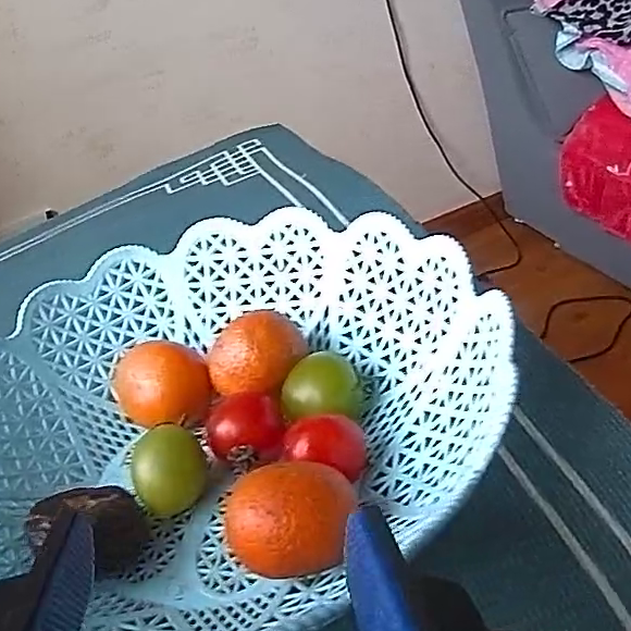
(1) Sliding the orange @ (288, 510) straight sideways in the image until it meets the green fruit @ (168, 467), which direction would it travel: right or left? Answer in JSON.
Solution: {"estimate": "left"}
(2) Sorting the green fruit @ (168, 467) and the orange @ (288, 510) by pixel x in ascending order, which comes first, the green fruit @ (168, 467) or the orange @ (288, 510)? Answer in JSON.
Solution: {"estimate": "the green fruit"}
